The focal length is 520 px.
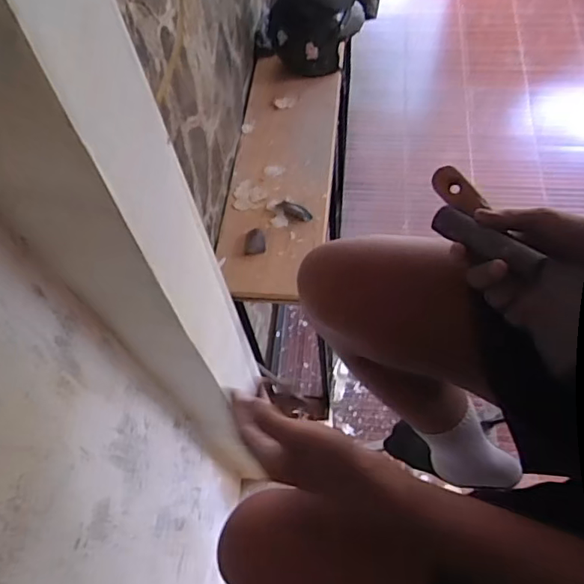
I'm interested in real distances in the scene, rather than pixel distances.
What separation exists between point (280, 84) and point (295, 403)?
1.367 metres

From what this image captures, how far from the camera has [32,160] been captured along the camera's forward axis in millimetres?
511

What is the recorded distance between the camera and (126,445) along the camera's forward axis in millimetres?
1005

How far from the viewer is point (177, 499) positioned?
4.613 ft

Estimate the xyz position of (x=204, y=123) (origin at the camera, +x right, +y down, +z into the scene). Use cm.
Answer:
(-21.4, -40.9, 127.3)

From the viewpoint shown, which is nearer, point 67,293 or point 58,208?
point 58,208

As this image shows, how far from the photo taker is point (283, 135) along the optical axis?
1.704 meters

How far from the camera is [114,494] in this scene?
0.982m

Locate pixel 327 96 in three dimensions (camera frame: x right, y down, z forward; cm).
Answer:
(12.1, -66.8, 178.5)

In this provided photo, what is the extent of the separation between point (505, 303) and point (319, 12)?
4.828 feet

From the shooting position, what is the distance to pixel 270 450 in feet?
1.316

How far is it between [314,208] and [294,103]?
48.1 cm

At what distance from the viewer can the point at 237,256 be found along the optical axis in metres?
1.441

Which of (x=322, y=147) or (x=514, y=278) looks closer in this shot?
(x=514, y=278)

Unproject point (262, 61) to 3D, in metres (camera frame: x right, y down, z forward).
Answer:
(-0.104, -0.810, 1.835)

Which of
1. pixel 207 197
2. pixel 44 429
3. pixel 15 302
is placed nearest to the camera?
pixel 15 302

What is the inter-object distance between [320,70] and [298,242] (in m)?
0.720

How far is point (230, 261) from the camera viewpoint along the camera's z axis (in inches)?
56.07

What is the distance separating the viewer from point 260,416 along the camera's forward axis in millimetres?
402

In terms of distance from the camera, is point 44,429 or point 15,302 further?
point 44,429

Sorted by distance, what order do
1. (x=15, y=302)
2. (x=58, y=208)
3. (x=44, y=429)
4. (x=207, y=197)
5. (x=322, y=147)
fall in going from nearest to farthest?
(x=58, y=208) → (x=15, y=302) → (x=44, y=429) → (x=207, y=197) → (x=322, y=147)

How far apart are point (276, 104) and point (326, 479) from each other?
158.3 centimetres

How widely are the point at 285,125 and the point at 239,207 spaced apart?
373mm
